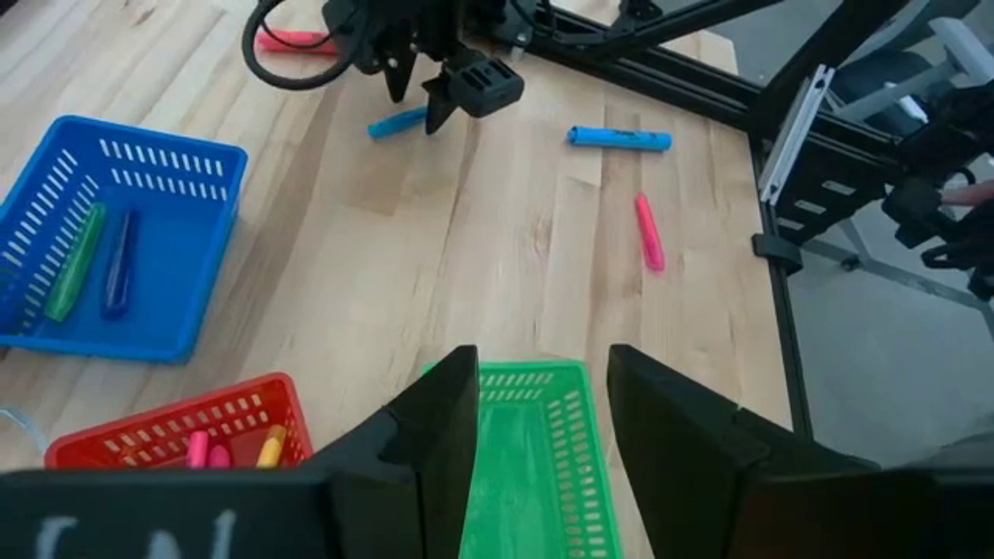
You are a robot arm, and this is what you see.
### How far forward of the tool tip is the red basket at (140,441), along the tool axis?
roughly 12.7 centimetres

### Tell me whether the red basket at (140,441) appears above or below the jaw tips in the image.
below

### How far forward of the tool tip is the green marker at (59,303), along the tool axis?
roughly 18.8 centimetres

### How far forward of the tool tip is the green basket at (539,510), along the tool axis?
roughly 17.3 centimetres

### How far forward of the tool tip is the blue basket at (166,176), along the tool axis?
roughly 26.4 centimetres

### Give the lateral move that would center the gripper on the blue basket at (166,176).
left: 25.1 centimetres

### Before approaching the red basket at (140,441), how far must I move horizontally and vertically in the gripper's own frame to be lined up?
left: 20.6 centimetres, down: 11.7 centimetres

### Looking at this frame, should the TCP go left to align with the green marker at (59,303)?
yes

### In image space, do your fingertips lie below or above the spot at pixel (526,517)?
above

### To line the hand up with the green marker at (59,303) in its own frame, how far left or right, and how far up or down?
left: 28.5 centimetres, down: 6.1 centimetres

